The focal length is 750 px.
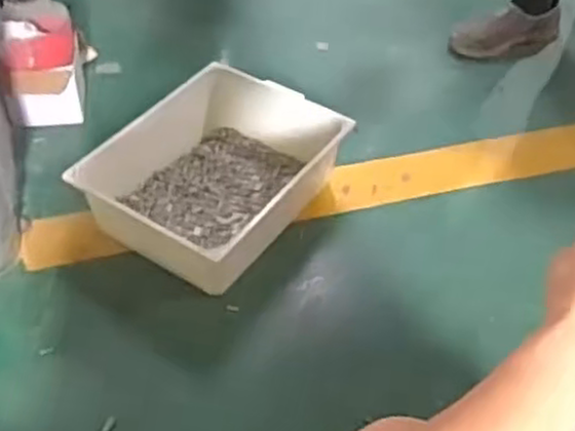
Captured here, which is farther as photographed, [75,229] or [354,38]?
[354,38]

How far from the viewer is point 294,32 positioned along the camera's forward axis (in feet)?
5.133

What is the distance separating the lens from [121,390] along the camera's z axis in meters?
0.929

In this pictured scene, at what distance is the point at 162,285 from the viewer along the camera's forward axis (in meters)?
1.042

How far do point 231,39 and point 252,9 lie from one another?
115 mm

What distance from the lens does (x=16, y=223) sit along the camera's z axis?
1134 mm

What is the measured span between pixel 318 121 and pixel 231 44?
42.1 centimetres

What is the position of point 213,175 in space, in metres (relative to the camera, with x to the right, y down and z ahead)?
(-0.121, -0.064, 1.226)

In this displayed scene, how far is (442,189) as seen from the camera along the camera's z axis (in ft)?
3.981

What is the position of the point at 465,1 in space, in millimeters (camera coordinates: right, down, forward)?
(377, -453, 1589)

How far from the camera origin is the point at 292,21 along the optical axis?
159.6cm

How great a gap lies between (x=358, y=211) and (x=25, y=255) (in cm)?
50.6

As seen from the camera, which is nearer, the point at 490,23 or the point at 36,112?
the point at 36,112

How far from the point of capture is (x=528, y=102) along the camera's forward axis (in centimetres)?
139.0

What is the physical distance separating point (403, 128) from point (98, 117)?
1.792 feet

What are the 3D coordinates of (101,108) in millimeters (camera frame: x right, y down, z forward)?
(-341, -196, 1374)

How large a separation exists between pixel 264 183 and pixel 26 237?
377mm

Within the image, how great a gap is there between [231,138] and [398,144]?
0.945 ft

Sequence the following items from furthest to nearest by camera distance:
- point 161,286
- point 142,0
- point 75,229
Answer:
point 142,0
point 75,229
point 161,286

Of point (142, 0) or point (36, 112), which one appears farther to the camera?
point (142, 0)

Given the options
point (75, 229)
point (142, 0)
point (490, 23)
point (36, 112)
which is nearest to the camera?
point (75, 229)

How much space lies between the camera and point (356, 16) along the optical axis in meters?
1.591

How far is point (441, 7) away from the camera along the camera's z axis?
1587 mm
